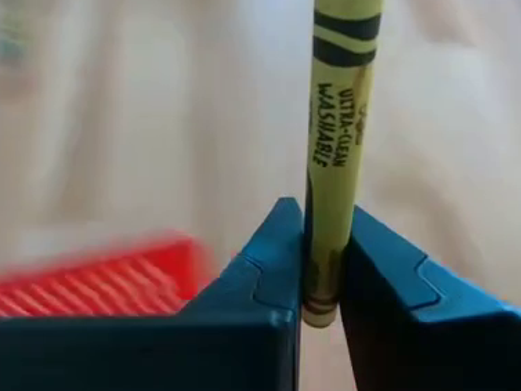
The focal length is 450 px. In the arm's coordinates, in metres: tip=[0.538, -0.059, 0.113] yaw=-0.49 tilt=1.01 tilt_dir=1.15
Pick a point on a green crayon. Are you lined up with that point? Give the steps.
Green crayon: at (337, 109)
Where the gripper would land if lowered straight down: (326, 226)
Gap right in the image ~ 0.003 m
Gap up in the image ~ -0.008 m, after correcting for the viewing angle (in raw pixels, the point is above the landing spot)
Image right, in the arm's axes = (cos(yaw), sin(yaw)) = (cos(-0.49), sin(-0.49)) = (0.882, -0.471)
Image up, in the arm's axes = (-sin(yaw), cos(yaw)) = (0.471, 0.882)
Move = gap right * image right + gap up * image up = 0.003 * (0.882, -0.471) + (-0.008) * (0.471, 0.882) = (-0.001, -0.008) m
Target = tip + move = (0.538, -0.059) + (-0.001, -0.008) = (0.537, -0.067) m
Distance to move = sqrt((-0.001)**2 + (-0.008)**2) = 0.008 m
Lined up (within 0.02 m)? 0.008 < 0.02, so yes
